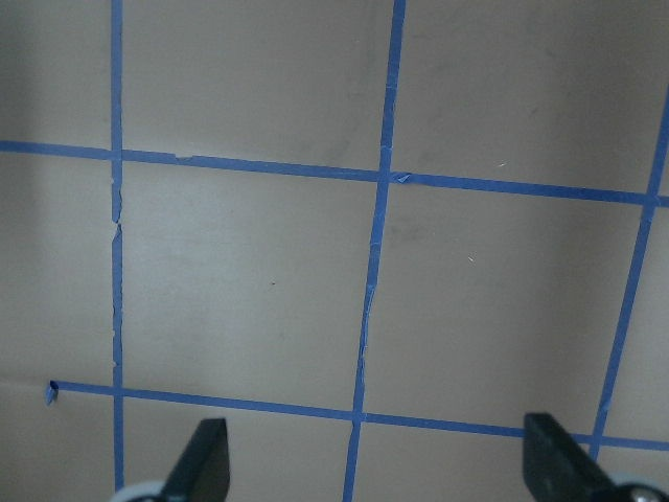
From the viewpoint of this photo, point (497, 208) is 436 millimeters away.
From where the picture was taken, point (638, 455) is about 480 millimeters away.
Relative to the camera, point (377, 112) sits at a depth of 423 millimeters.
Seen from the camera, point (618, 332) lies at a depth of 455 millimeters.
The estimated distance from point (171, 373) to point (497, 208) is 352 millimeters.
